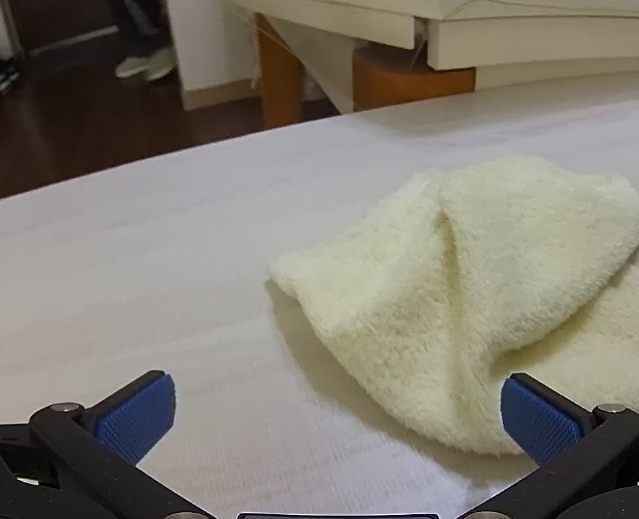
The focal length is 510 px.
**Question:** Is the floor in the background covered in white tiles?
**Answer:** No, the floor is dark brown.

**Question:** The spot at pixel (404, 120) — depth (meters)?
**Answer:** 0.369 m

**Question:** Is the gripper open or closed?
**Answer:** The gripper is open.

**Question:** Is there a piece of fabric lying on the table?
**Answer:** Yes, there is.

